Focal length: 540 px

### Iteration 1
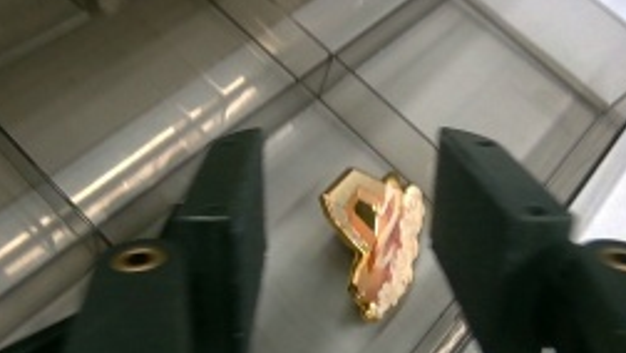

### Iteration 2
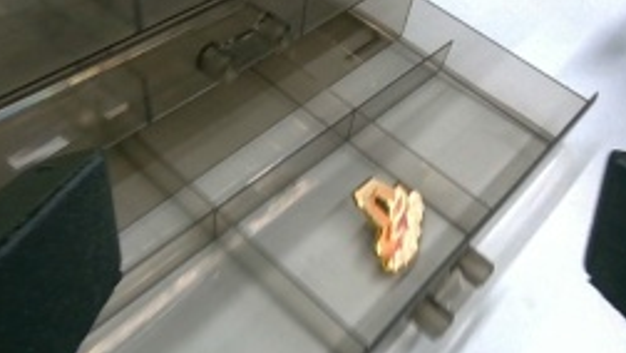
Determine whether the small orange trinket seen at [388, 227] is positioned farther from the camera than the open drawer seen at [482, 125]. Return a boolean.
False
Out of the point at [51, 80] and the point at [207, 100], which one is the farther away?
The point at [207, 100].
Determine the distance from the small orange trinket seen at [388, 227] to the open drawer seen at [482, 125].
3.5in.
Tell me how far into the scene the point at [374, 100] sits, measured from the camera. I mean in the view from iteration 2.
8.9in.
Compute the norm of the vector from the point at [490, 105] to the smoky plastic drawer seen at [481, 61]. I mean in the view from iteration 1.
0.7in.
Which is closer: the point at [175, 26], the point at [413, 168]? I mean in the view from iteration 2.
The point at [175, 26].
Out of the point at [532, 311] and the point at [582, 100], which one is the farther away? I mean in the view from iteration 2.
The point at [582, 100].
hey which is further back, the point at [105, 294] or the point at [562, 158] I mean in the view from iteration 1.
The point at [562, 158].
